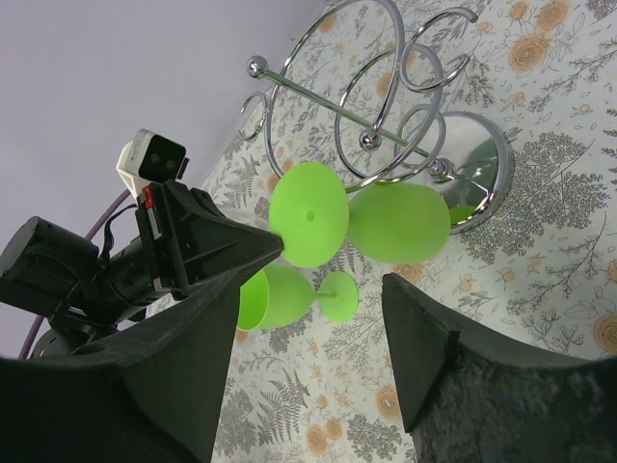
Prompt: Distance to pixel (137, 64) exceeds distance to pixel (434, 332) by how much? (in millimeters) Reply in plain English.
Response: I'd say 543 millimetres.

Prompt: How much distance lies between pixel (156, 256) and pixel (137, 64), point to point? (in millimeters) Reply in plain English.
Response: Roughly 486 millimetres.

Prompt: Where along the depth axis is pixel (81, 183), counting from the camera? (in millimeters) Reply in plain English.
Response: The camera is 771 millimetres from pixel (81, 183).

